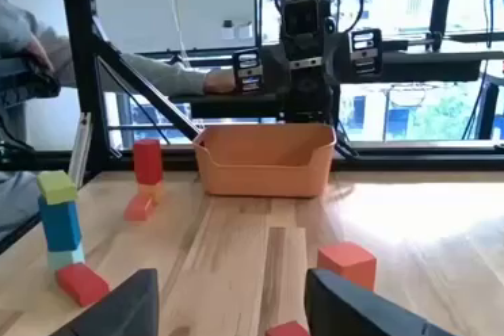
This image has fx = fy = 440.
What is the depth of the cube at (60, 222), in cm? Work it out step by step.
Real span ≈ 3.5 cm
Endpoints: (44, 226), (78, 218)
Span in pixels = √((78 − 44)² + (226 − 218)²) = 35 px
Distance = focal length × real span ÷ span in pixels = 440 × 3.5 ÷ 35 = 44.0 cm
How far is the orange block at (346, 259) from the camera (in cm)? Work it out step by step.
Real span ≈ 4.2 cm
Endpoints: (321, 248), (375, 273)
Span in pixels = √((375 − 321)² + (273 − 248)²) = 60 px
Distance = focal length × real span ÷ span in pixels = 440 × 4.2 ÷ 60 = 30.8 cm
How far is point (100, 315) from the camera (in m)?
0.079
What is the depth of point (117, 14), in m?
3.135
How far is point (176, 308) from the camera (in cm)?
41.1
